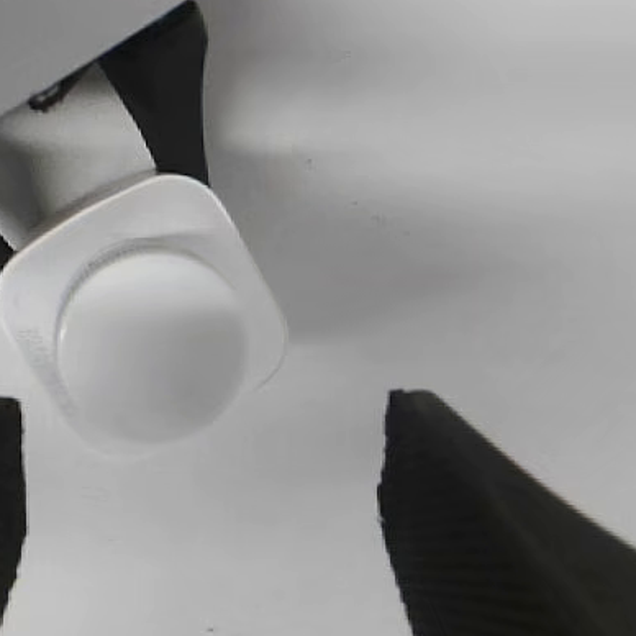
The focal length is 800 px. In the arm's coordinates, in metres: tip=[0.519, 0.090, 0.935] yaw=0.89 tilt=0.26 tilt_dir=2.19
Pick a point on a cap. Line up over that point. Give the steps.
Cap: pixel (151, 338)
Spot straight below the gripper: (191, 380)
Error right in the picture ≈ -0.008 m
Error up in the picture ≈ 0.009 m
Picture right, in the arm's axes = (cos(yaw), sin(yaw)) = (cos(0.89), sin(0.89)) = (0.629, 0.777)
Picture up, in the arm's axes = (-sin(yaw), cos(yaw)) = (-0.777, 0.629)
Move = error right × picture right + error up × picture up = -0.008 × (0.629, 0.777) + 0.009 × (-0.777, 0.629) = (-0.012, -0.001) m
Target = tip + move = (0.519, 0.090) + (-0.012, -0.001) = (0.507, 0.089) m
Distance to move = √((-0.012)² + (-0.001)²) = 0.012 m
Lined up already (within 0.02 m)? 0.012 < 0.02, so yes
